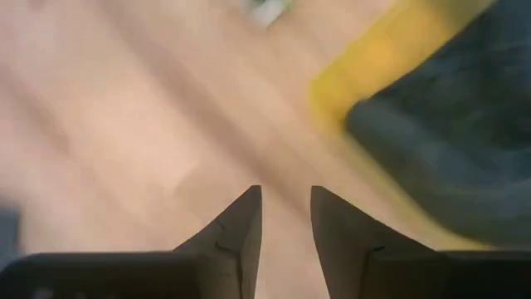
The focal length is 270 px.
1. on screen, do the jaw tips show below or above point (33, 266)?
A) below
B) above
B
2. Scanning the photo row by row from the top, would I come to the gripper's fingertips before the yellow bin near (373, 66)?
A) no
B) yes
A
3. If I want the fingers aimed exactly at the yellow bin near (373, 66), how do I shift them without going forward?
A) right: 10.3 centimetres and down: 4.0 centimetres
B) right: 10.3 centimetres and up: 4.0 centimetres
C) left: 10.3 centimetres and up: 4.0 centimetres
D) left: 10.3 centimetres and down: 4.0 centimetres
B
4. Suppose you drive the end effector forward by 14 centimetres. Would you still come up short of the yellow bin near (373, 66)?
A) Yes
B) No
A
